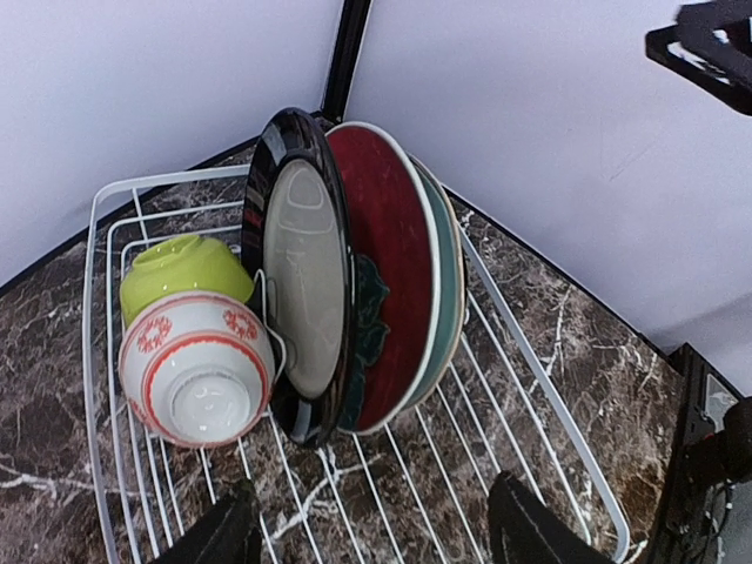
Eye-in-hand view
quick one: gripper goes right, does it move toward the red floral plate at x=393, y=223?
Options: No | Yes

Yes

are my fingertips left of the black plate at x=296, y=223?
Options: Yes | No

No

